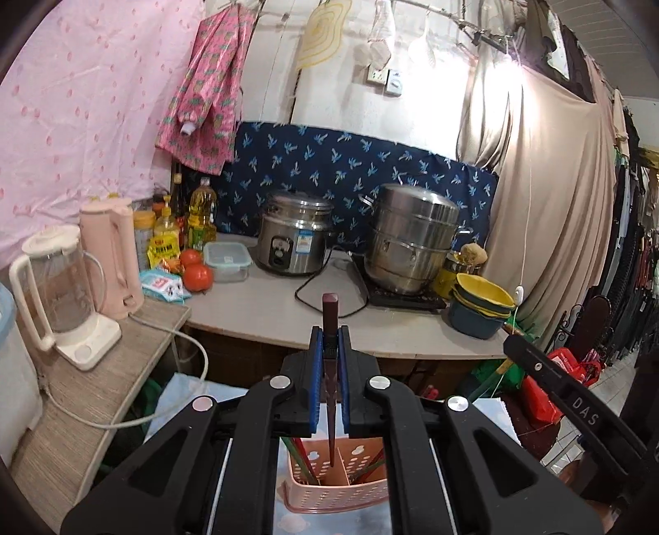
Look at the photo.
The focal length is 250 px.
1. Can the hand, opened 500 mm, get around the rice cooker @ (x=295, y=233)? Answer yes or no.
yes
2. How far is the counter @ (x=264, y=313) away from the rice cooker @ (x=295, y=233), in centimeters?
roughly 27.1 cm
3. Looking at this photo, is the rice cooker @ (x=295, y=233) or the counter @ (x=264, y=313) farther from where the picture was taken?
the rice cooker
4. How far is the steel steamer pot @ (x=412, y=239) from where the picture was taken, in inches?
roughly 27.7 in
